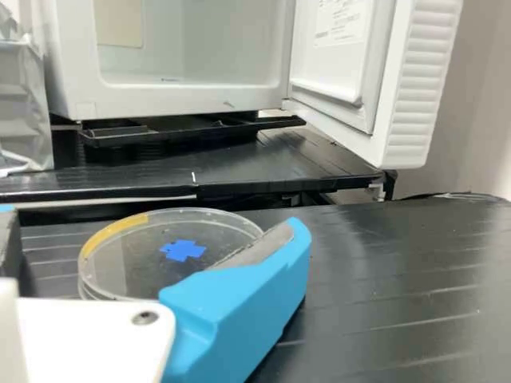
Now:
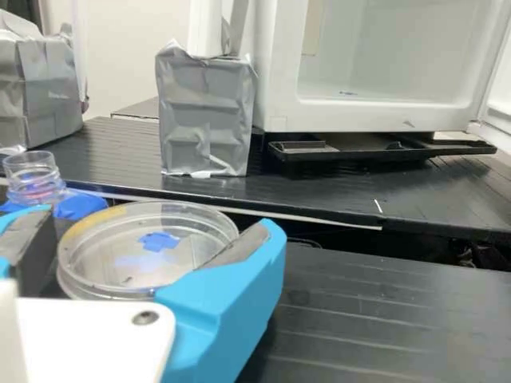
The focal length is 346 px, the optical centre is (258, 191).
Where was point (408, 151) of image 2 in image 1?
[226, 128]
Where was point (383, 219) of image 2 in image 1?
[195, 186]
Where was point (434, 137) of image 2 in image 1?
[258, 116]
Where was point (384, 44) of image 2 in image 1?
[205, 35]
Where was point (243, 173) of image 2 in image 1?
[51, 166]
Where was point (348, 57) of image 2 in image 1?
[176, 49]
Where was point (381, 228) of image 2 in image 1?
[195, 196]
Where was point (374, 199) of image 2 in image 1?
[192, 172]
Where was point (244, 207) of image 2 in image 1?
[47, 200]
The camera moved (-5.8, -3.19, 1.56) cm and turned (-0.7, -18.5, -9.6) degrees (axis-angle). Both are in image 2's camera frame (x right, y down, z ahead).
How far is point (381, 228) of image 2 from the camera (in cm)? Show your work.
Same point in image 1: (195, 196)
Lens distortion: small
Corrected for the turn = (195, 196) rotated by (0.7, 18.5, 9.6) degrees = (308, 191)
Disparity in x = 308 - 381 = -73 px
Pixels from centre = 308 - 258 = 50 px
Depth = (focal length * move right - pixels from centre * move ahead) / disparity = (346 * (-5.8) - 50 * 1.56) / (-73) = (-2006.8 - 78) / (-73) = -2084.8 / (-73) = 28.6 cm
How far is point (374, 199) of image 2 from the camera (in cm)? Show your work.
Same point in image 1: (192, 172)
Lens distortion: small
Corrected for the turn = (192, 172) rotated by (0.7, 18.5, 9.6) degrees = (309, 167)
Disparity in x = 309 - 374 = -65 px
Pixels from centre = 309 - 258 = 51 px
Depth = (focal length * move right - pixels from centre * move ahead) / disparity = (346 * (-5.8) - 51 * 1.56) / (-65) = (-2006.8 - 79.56) / (-65) = -2086.36 / (-65) = 32.1 cm
